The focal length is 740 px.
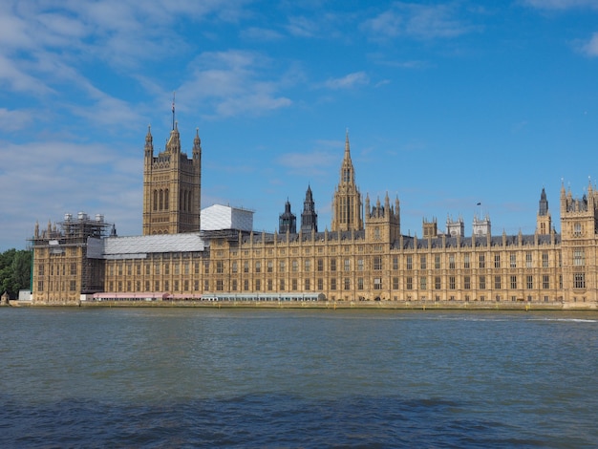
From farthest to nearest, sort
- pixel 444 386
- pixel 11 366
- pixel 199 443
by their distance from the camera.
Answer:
1. pixel 11 366
2. pixel 444 386
3. pixel 199 443

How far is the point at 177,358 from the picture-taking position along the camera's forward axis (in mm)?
48906

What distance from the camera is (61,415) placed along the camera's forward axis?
30.0 m

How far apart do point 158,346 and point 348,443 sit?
34.9 m

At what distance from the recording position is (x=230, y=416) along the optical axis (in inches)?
1171

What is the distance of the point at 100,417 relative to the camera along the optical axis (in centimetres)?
2945

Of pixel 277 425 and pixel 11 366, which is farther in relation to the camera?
pixel 11 366

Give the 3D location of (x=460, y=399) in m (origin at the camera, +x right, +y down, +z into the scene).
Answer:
(7.33, 7.94, 33.38)

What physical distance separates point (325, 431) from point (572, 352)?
3033 cm

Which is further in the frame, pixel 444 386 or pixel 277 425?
pixel 444 386

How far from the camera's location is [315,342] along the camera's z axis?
196 ft

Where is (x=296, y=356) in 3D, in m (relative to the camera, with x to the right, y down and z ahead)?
(-0.16, 8.82, 49.12)

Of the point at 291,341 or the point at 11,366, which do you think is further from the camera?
the point at 291,341

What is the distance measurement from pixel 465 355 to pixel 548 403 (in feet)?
56.8

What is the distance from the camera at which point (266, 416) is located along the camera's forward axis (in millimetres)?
29797

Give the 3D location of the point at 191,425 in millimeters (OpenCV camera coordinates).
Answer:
(-4122, 7712, 28266)

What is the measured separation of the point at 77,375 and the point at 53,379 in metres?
1.74

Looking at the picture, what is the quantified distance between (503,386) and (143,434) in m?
18.9

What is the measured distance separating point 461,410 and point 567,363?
17.4 m

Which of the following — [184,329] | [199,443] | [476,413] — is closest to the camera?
[199,443]

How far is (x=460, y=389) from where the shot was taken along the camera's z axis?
118 ft

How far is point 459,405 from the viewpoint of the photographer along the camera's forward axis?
32031mm

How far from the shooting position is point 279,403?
32.3m
